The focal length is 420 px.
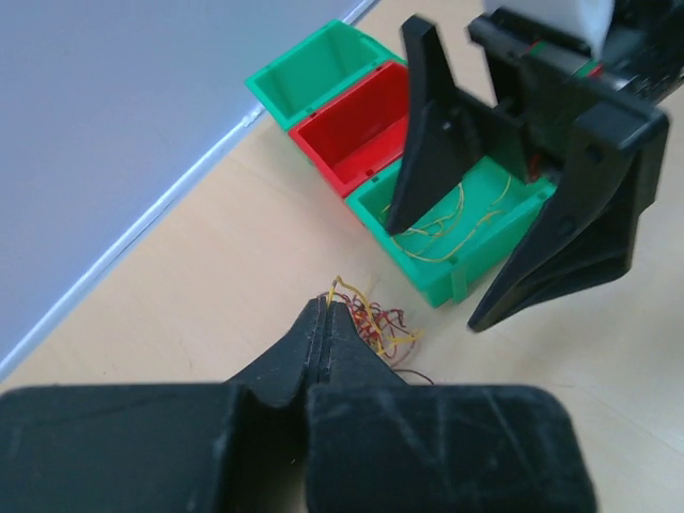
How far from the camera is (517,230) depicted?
1.168 ft

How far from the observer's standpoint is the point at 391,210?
9.93 inches

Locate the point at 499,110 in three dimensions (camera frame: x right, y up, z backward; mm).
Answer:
(77, 76, -208)

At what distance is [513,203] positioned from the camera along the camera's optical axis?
41.8cm

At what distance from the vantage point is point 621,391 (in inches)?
12.76

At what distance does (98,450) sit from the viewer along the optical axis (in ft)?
0.104

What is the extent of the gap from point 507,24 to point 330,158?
0.330 m

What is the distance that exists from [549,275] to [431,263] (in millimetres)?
222

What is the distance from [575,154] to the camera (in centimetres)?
14.8

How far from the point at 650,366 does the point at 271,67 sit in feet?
1.628

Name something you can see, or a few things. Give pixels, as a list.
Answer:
- red bin [321,148]

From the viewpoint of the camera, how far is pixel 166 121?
20.99 inches

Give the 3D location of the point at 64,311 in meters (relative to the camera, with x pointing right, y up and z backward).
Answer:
(-0.368, -0.064, -0.543)

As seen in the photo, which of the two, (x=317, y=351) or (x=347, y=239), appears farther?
(x=347, y=239)

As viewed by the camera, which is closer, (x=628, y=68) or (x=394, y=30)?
(x=628, y=68)

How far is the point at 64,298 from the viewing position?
54.8 cm

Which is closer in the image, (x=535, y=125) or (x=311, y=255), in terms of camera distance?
(x=535, y=125)

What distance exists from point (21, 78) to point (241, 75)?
25.4 centimetres
